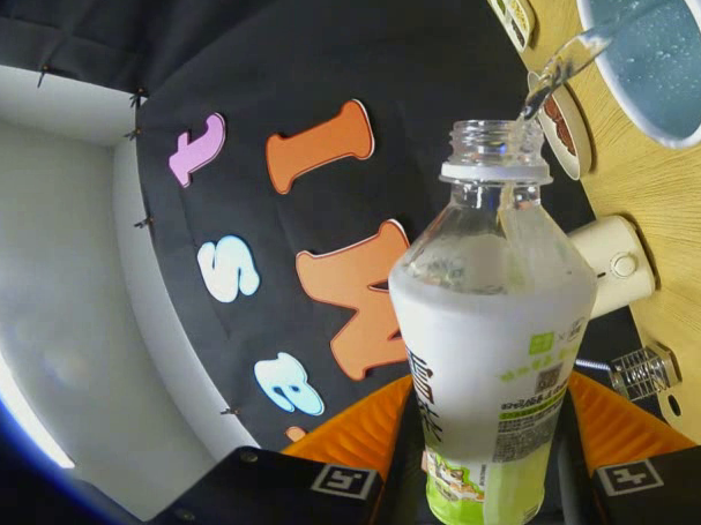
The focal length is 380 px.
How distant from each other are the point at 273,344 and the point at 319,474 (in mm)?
960

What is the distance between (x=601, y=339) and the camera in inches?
24.06

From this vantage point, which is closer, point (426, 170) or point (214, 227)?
point (426, 170)

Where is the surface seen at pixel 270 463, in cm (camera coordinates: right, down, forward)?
(-2.7, 6.0, 8.6)

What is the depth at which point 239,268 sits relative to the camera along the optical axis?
39.44 inches

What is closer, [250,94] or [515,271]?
[515,271]

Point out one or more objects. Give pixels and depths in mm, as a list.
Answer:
- white-and-green label (491, 342): 82 mm

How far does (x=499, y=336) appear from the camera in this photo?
8.0 centimetres

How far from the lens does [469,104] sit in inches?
25.62

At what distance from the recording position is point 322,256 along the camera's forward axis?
839mm

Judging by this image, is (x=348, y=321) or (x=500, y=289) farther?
(x=348, y=321)

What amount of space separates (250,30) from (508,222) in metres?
1.147

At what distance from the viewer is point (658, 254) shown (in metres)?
0.315

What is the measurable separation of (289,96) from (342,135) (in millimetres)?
211

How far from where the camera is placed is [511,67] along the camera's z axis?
1.966 feet

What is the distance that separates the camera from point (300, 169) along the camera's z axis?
85.2 cm

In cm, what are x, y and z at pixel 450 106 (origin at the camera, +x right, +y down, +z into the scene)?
(18.2, -35.2, 66.9)

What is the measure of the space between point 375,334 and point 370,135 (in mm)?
481
